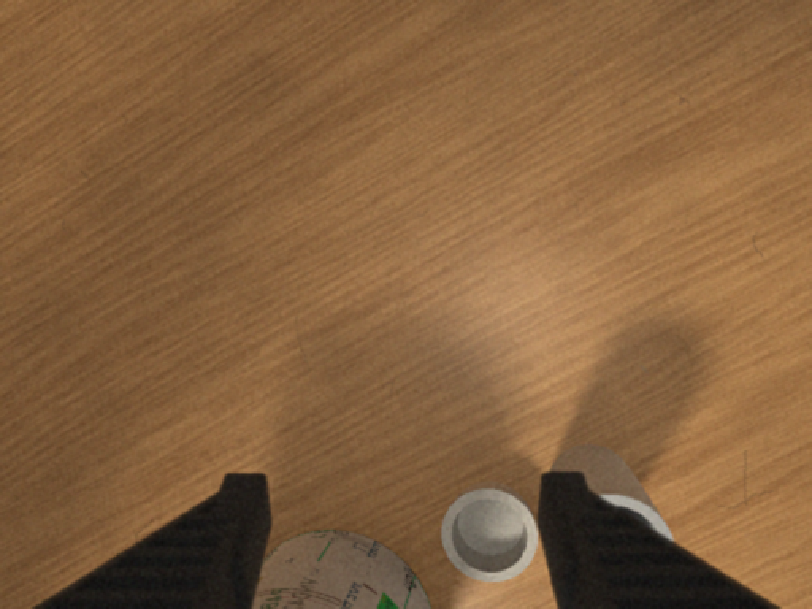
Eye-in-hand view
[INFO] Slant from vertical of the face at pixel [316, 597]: 0 degrees
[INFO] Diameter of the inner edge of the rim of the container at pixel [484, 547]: 26mm
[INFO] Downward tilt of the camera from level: 80 degrees
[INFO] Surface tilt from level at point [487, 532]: 0 degrees
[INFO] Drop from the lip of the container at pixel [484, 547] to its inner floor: 11mm
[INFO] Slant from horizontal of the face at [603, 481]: 89 degrees
